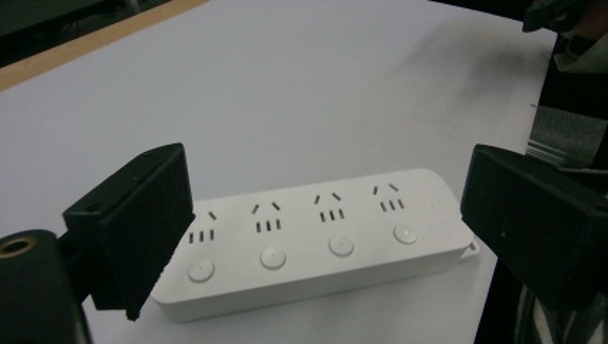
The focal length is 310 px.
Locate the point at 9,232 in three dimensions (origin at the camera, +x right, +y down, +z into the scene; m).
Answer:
(-0.225, 0.046, 0.236)

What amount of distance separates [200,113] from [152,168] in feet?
0.88

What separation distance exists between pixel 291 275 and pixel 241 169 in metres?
0.12

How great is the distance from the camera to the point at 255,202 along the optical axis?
0.703ft

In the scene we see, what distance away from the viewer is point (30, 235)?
0.06 m

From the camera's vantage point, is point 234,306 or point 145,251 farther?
point 234,306

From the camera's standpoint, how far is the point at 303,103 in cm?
34.0

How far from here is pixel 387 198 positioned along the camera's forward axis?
216 mm

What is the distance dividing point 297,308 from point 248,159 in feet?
0.46

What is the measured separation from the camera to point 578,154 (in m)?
1.20

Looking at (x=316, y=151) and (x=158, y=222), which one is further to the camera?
(x=316, y=151)

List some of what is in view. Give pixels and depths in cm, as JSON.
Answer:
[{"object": "strip", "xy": [309, 244], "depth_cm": 19.3}]

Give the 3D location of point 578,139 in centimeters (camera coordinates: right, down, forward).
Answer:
(111.6, -13.3, 125.6)

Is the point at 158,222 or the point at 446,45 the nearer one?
the point at 158,222

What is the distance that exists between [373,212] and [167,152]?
0.497ft

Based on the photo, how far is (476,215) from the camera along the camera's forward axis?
91 millimetres

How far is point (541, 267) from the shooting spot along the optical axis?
0.07 m

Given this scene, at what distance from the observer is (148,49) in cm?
42.6
